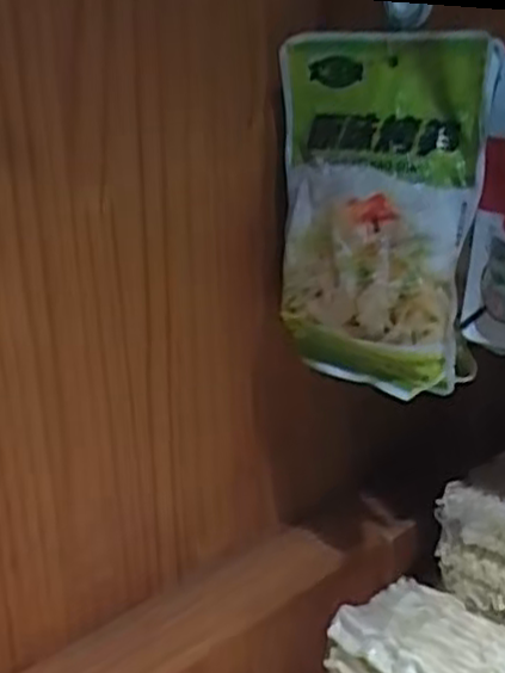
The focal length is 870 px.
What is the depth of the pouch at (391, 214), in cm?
54.6
